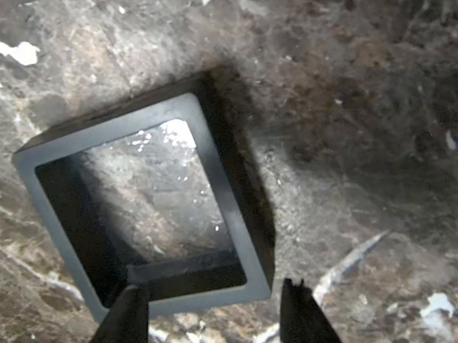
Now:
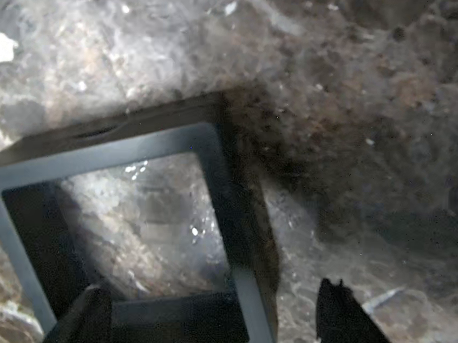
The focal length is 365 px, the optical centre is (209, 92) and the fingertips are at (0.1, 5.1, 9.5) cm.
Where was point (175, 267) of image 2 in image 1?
[185, 230]
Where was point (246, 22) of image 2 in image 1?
[221, 9]
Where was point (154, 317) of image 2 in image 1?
[171, 274]
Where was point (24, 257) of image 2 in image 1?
[57, 224]
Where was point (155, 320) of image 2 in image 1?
[171, 276]
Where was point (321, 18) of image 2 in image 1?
out of view
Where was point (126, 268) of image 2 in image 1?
[145, 233]
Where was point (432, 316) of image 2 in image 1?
[417, 257]
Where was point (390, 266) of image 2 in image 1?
[372, 213]
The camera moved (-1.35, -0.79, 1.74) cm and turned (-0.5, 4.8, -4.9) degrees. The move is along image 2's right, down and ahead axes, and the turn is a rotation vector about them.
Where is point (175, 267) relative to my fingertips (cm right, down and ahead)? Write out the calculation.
Same point in image 1: (185, 230)
Lens distortion: small
With the camera's turn undone = (185, 230) rotated by (0.5, -4.8, 4.9) degrees = (143, 224)
Disparity in y = 224 - 267 = -43 px
Pixels from centre = 224 - 92 = 132 px
Depth = (focal length · move down - pixels from centre · move ahead) / disparity = (365 · (-0.79) - 132 · 1.74) / (-43) = (-288.35 - 229.68) / (-43) = -518.03 / (-43) = 12.0 cm
Right of the camera ≈ -1.1 cm
Down from the camera ≈ 5.4 cm
From the fingertips = (right, down, depth) - fingertips = (-1.1, 5.4, 12.0) - (0.1, 5.1, 9.5) = (-1.2, 0.3, 2.5) cm
If I closed now, would that point be between the fingertips? no
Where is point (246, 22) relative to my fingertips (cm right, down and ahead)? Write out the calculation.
Same point in image 1: (221, 9)
Lens distortion: small
With the camera's turn undone = (221, 9) rotated by (0.5, -4.8, 4.9) degrees = (198, 6)
Disparity in x = 198 - 246 = -48 px
Pixels from centre = 198 - 209 = -11 px
Depth = (focal length · move right - pixels from centre · move ahead) / disparity = (365 · (-1.35) - (-11) · 1.74) / (-48) = (-492.75 - (-19.14)) / (-48) = -473.61 / (-48) = 9.9 cm
Right of the camera = (x - centre x) · depth / focal length = (246 - 209) · 9.9 / 365 = 1.0 cm
Down from the camera = (y - centre y) · depth / focal length = (22 - 92) · 9.9 / 365 = -1.9 cm
From the fingertips = (right, down, depth) - fingertips = (1.0, -1.9, 9.9) - (0.1, 5.1, 9.5) = (0.9, -7.0, 0.4) cm
If I closed now, would that point be between the fingertips? no
